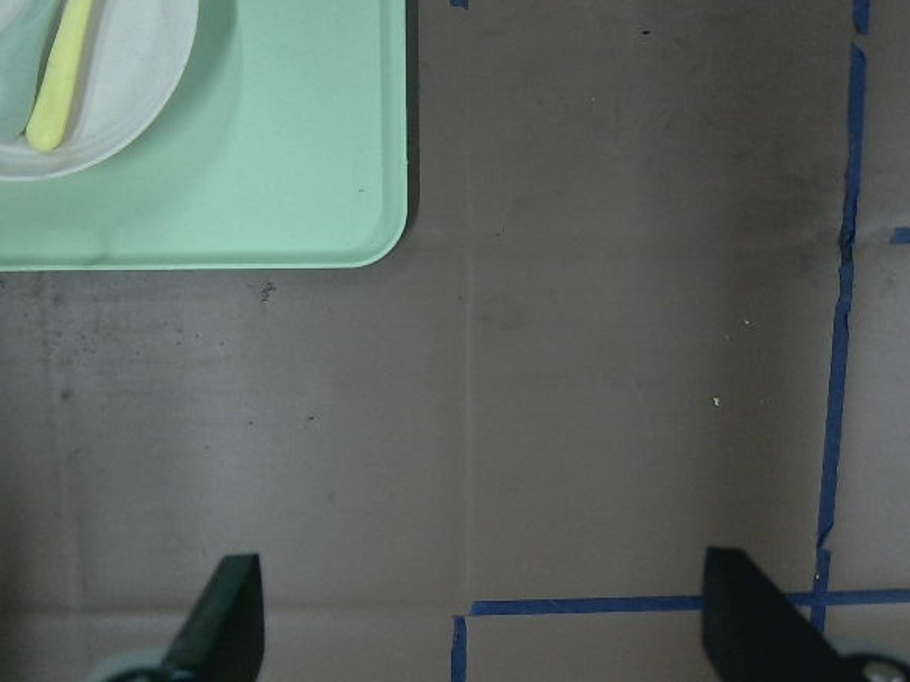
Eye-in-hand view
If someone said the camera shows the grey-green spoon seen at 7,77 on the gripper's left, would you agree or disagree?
agree
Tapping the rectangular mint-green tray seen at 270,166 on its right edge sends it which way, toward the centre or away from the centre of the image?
away from the centre
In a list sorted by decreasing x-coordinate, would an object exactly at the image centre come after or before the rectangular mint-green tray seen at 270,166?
before
